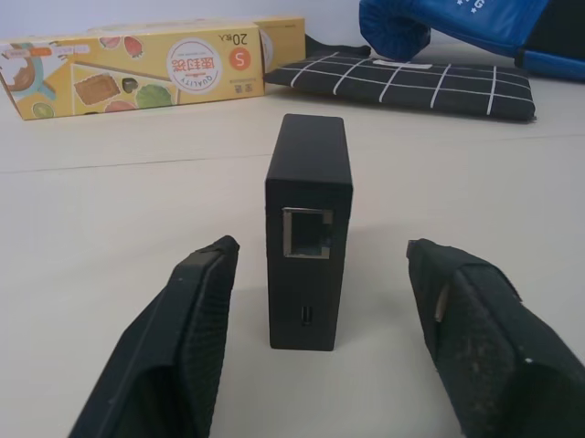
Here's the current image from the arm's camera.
[INFO] width of the small black box @ (x=307, y=232) in scene: 0.020 m
